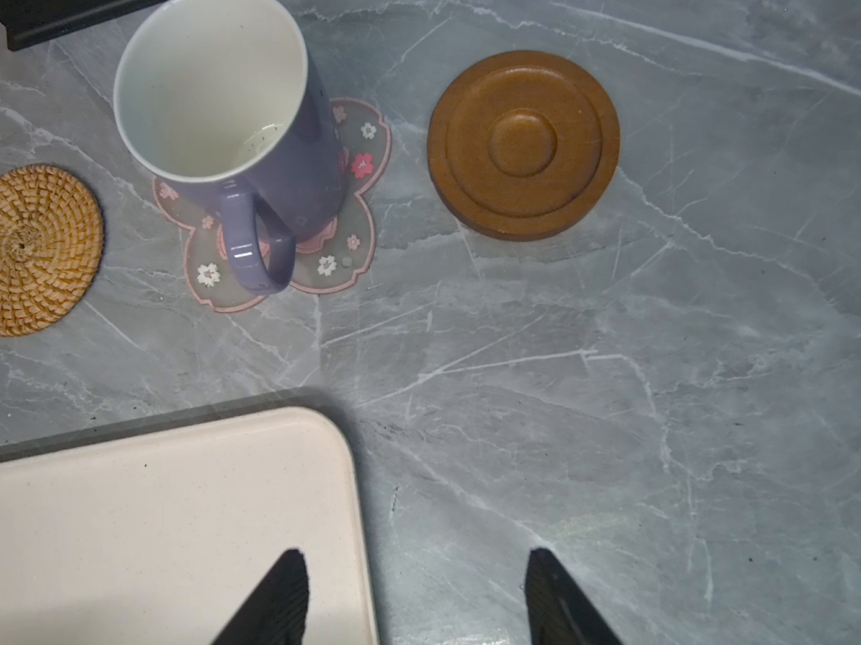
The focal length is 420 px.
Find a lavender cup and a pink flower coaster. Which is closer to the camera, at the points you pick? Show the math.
Lavender cup: at (221, 101), depth ≈ 22.6 cm
Pink flower coaster: at (343, 256), depth ≈ 25.1 cm
Compare the depths: 22.6 < 25.1
Answer: lavender cup
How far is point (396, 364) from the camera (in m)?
0.240
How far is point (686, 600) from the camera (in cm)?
20.8
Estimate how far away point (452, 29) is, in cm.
27.0
